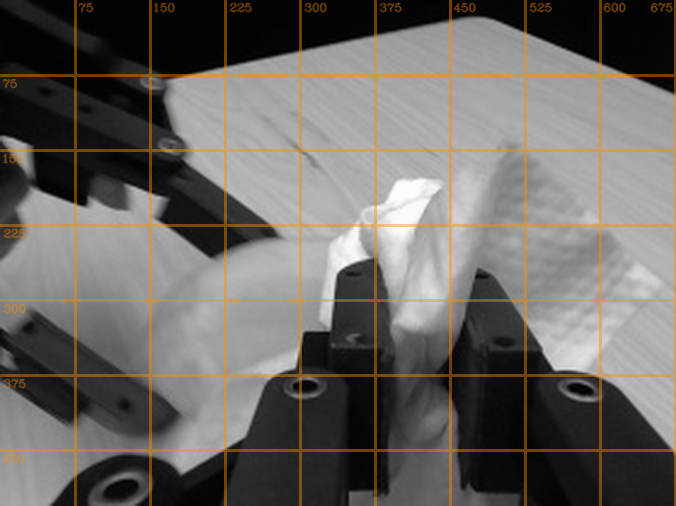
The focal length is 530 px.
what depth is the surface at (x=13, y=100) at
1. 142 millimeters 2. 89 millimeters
1

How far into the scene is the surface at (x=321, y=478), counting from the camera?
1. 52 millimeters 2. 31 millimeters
1

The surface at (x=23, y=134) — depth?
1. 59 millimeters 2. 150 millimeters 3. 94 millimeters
2

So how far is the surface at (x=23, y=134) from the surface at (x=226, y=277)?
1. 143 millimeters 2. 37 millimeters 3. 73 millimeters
3

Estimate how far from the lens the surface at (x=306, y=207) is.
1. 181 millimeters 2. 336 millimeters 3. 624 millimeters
2

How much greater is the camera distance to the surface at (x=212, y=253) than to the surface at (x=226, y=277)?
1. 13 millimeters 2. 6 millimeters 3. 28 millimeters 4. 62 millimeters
3

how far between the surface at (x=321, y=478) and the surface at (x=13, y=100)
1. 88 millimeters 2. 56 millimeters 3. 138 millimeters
3

